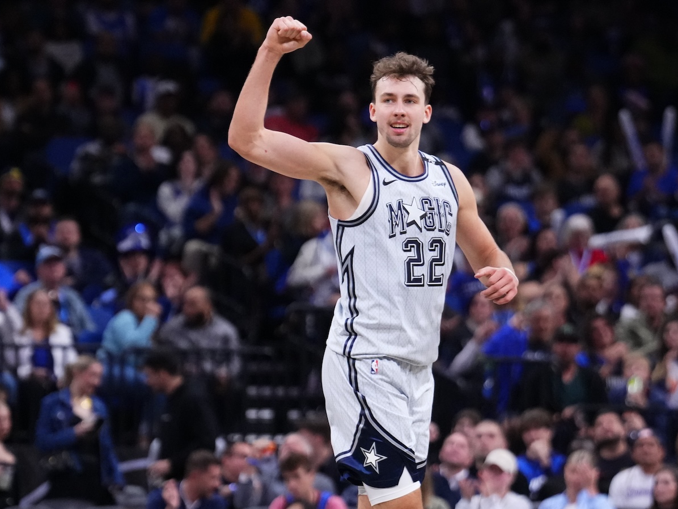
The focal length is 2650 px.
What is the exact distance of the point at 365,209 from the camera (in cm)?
1048

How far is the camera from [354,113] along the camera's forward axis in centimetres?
2903

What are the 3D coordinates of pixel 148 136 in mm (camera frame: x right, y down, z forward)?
(-1886, -1170, 26337)

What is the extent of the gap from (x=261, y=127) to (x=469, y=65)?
22.4 m

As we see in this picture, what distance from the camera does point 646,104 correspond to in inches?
1296

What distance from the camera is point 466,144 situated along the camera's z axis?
30922mm

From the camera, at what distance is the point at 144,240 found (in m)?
23.7

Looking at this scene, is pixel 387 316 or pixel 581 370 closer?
pixel 387 316

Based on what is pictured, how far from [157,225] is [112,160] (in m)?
1.38

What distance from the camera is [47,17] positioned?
99.9 ft

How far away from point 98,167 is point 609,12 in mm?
12280

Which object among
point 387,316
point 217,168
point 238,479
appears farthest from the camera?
point 217,168

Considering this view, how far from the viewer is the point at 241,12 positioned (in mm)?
30844

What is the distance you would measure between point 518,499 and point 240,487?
1.96 metres

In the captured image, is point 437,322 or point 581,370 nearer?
point 437,322

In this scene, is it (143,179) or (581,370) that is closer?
(581,370)

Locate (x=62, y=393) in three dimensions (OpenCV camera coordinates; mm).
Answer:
(-2009, 1008, 19276)

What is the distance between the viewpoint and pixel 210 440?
1928 cm

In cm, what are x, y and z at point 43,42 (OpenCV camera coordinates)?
(-322, -231, 2896)

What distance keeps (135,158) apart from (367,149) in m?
16.0

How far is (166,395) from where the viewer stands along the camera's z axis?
20111 millimetres

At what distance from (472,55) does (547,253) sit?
31.3 feet

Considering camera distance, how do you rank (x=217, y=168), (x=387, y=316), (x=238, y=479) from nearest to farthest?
(x=387, y=316), (x=238, y=479), (x=217, y=168)
